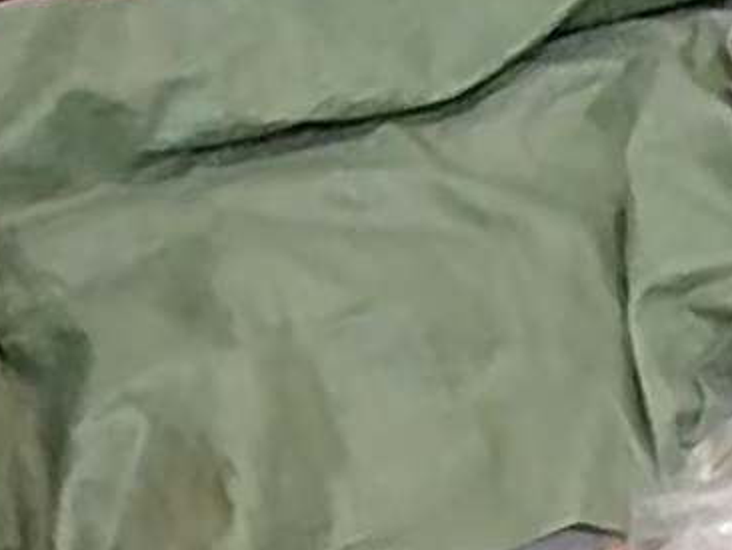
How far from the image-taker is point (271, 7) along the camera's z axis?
3.834 feet

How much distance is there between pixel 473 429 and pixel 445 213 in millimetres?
189

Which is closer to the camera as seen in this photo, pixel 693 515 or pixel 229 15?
pixel 693 515

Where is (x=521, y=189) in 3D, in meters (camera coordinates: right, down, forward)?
(0.122, -0.068, 1.145)

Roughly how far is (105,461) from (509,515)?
252mm

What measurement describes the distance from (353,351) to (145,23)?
1.073ft

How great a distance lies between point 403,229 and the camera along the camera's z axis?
3.566ft

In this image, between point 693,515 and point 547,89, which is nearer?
point 693,515

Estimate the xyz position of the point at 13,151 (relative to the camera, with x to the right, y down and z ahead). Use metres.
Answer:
(-0.256, -0.091, 1.111)

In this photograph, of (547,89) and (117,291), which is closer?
(117,291)

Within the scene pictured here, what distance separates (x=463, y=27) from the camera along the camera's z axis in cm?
120.1

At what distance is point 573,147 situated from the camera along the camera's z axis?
1.173 m

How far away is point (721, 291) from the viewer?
0.977 meters

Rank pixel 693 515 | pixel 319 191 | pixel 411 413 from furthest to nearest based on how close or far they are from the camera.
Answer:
pixel 319 191 → pixel 411 413 → pixel 693 515

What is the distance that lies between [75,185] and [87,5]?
0.149 meters

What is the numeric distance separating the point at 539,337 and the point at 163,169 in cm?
32.7

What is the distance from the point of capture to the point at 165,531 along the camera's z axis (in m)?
0.901

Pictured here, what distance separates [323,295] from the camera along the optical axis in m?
1.024

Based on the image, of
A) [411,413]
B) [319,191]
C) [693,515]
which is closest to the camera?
[693,515]

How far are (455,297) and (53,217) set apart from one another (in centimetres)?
30.1

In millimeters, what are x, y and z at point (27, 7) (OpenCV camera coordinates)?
(-262, -209, 1181)

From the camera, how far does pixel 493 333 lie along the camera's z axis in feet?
3.374

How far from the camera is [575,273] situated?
41.83 inches
